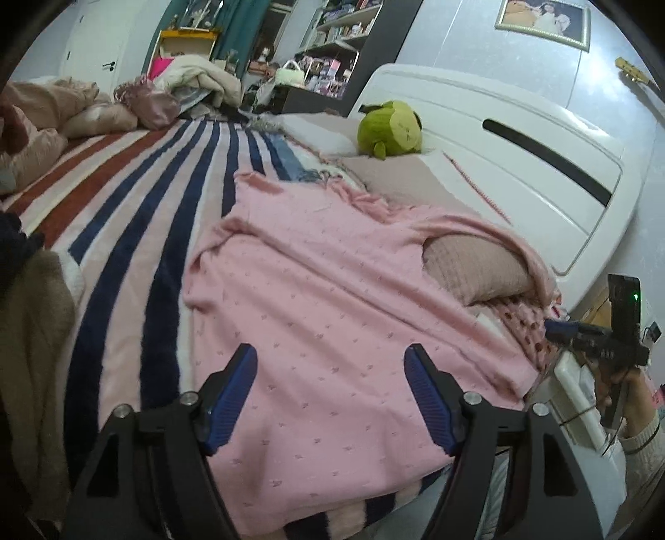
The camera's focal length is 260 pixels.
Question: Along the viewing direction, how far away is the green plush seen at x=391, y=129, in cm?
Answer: About 69.9 centimeters.

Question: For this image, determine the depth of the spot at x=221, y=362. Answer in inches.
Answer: About 6.8 inches.

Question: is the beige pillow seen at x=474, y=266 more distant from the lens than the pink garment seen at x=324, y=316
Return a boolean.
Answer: True

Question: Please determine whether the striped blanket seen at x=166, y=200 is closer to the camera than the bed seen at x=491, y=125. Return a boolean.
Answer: True

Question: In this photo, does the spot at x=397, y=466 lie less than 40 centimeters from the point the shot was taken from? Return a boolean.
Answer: True

